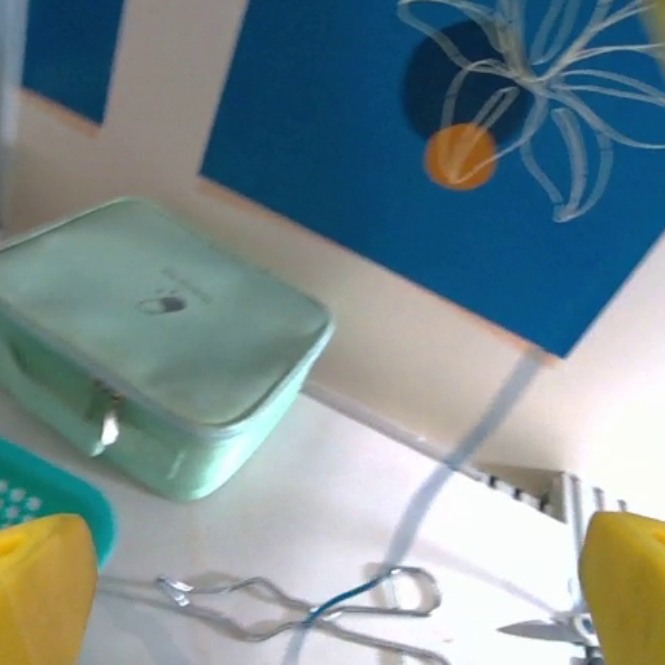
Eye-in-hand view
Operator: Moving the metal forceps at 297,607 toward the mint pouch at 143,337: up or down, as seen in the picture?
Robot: up
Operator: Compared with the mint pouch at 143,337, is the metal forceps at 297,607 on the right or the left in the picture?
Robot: right
